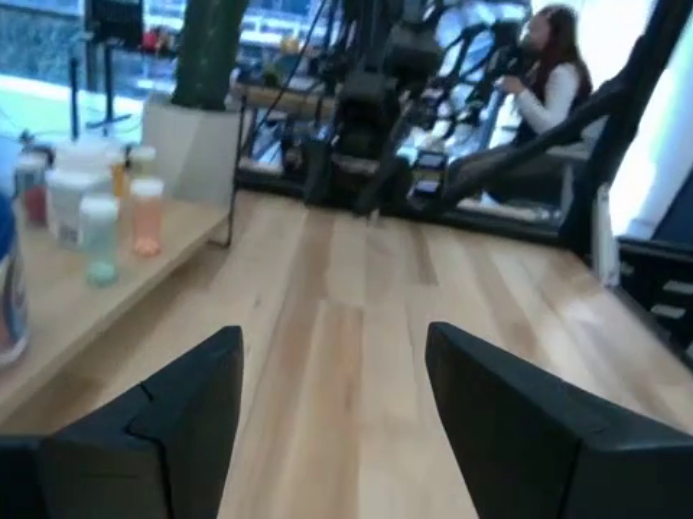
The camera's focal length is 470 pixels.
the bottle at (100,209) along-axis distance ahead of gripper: 8.9 inches
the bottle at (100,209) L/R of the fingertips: Left
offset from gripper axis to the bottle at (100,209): 5.7 inches left; 0.8 inches down
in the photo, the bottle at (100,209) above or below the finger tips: Above
